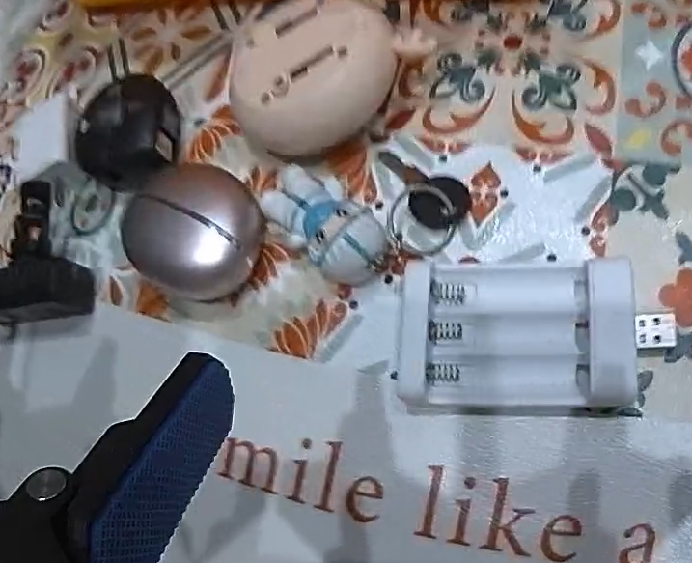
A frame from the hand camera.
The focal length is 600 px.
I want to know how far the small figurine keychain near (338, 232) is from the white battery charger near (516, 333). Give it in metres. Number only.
0.067

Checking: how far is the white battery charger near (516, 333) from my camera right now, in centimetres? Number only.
18.9

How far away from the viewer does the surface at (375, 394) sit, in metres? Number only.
0.203

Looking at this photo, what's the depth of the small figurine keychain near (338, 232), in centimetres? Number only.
19.5

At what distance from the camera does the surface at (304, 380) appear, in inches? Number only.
8.4

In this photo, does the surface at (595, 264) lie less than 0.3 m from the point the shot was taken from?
Yes

